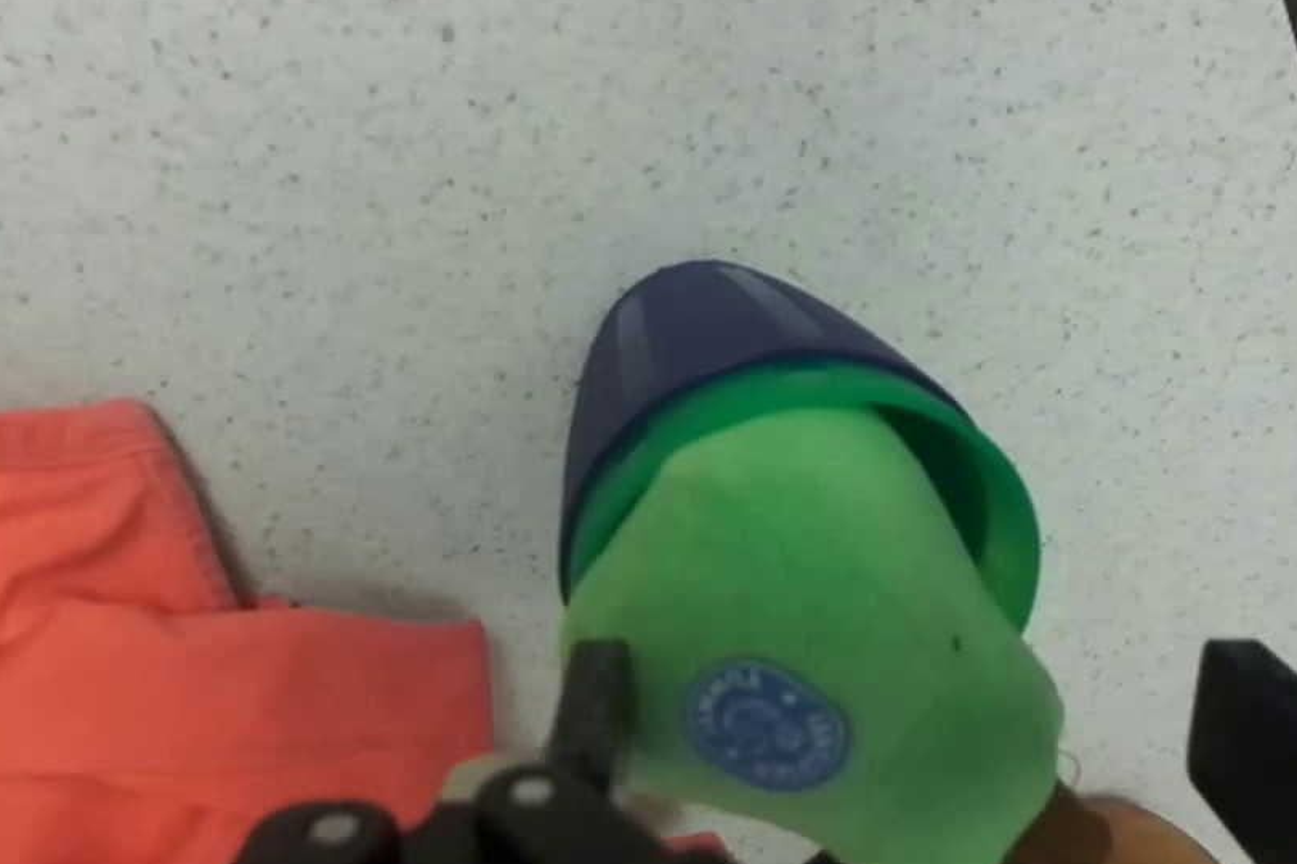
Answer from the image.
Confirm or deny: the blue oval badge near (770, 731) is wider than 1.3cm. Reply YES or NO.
YES
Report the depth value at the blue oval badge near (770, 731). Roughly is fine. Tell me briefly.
From where the picture was taken, the blue oval badge near (770, 731) is about 6in away.
